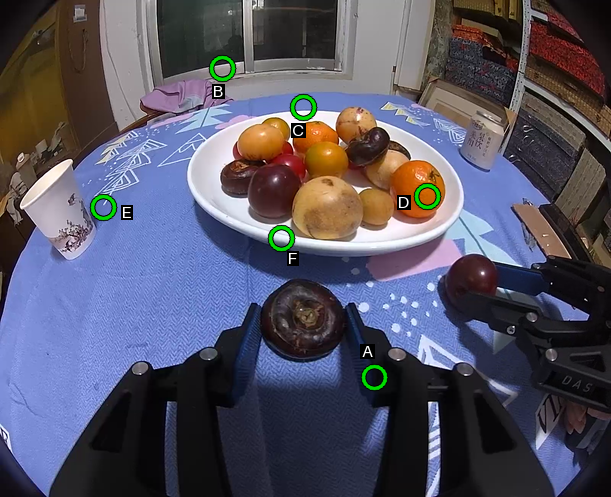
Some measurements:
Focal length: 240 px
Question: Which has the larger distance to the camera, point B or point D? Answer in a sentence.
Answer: Checking point B against point D, the farther from the camera turns out to be point B.

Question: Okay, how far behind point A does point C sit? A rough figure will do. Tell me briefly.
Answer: Depth-wise, point C exceeds point A by 13 in.

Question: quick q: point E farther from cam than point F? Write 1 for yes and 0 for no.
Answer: 1

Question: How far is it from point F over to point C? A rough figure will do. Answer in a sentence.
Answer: The distance of point F from point C is about 15 in.

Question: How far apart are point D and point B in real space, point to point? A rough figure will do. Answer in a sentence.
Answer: A straight line from point D to point B would be 55 in long.

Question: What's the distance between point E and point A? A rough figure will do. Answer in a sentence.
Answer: Between point E and point A, the distance is 12 in.

